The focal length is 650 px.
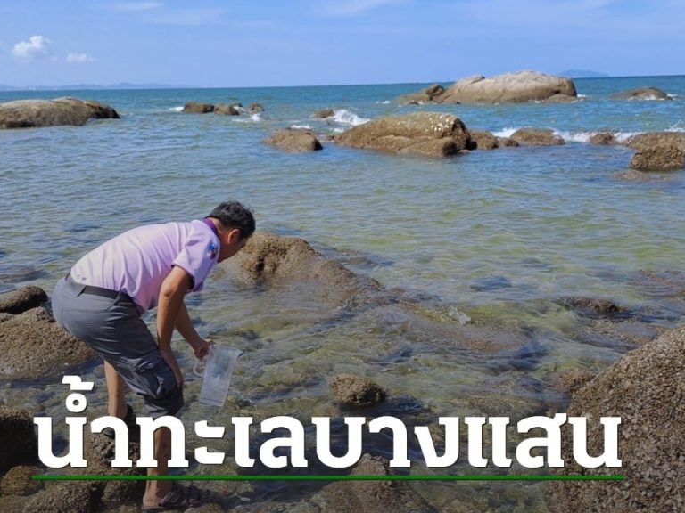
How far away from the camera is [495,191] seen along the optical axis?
12.8 metres

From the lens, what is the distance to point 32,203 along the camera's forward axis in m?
12.2

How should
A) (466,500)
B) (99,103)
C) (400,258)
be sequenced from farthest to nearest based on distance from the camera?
(99,103), (400,258), (466,500)

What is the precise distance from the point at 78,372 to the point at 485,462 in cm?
320

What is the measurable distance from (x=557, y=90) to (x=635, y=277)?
4562 centimetres

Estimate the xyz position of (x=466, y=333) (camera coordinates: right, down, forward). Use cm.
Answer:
(110, 69, 587)

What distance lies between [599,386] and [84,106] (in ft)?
113

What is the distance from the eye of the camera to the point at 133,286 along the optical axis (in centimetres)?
324

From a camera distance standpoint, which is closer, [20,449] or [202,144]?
[20,449]

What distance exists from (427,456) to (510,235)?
5.83 m

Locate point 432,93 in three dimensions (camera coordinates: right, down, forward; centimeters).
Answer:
(748, -1360, 5477)

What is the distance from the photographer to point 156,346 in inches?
137

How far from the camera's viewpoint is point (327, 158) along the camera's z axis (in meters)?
18.3

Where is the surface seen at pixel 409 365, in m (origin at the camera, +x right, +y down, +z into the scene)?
(0.54, 0.88, 5.30)

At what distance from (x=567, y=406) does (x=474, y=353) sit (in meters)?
1.06

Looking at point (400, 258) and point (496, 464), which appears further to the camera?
point (400, 258)

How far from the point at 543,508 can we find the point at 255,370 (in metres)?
2.49

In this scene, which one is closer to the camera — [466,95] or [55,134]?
[55,134]

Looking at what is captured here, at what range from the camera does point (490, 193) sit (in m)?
12.6

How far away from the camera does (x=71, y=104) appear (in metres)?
32.8

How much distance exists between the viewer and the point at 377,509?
3.45m

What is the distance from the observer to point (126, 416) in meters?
4.04

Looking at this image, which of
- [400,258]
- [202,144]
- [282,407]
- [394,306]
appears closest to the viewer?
[282,407]
